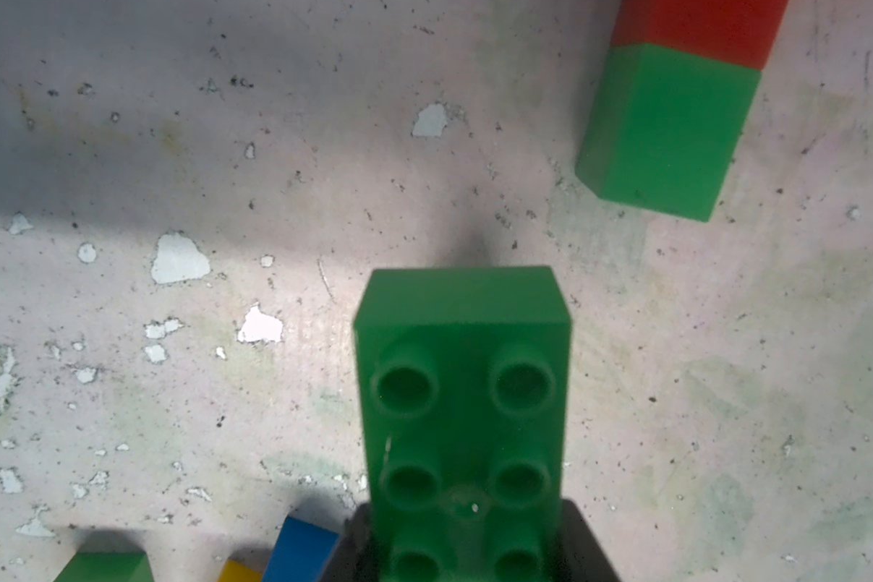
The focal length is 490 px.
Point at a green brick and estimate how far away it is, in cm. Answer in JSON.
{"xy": [459, 334], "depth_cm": 7.1}
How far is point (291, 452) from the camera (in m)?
0.199
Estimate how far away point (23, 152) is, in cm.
16.6
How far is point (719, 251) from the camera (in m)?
0.173
